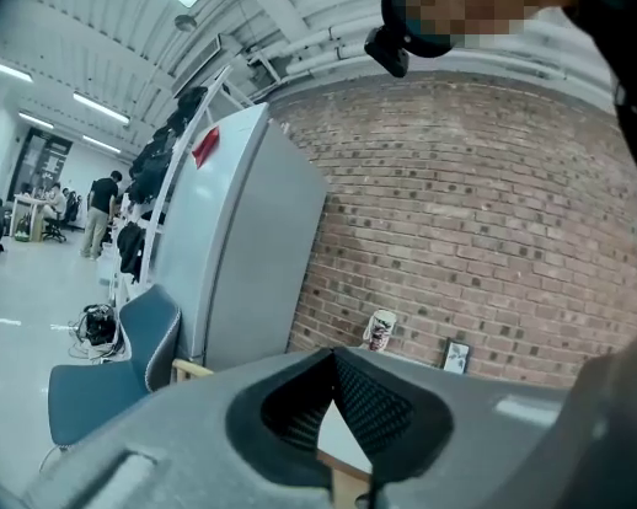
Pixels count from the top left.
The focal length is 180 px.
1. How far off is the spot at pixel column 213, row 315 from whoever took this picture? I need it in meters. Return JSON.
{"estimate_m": 0.536}
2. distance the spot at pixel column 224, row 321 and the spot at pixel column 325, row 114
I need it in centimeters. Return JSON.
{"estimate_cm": 143.1}
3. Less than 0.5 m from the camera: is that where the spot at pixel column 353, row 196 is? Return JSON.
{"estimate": false}
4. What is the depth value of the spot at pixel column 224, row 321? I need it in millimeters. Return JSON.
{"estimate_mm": 575}
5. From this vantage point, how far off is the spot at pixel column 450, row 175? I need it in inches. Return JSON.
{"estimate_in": 28.6}
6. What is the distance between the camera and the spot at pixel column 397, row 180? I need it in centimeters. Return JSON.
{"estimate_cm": 85.5}
